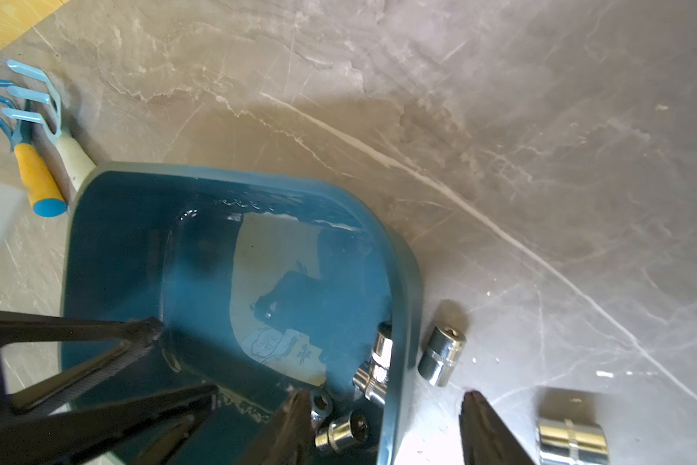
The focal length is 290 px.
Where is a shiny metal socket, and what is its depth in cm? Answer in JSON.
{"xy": [447, 341], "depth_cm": 14.7}
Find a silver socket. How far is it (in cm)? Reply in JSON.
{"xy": [344, 434], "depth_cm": 17.1}
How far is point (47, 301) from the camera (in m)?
0.343
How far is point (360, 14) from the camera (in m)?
0.187
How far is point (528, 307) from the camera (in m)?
0.147
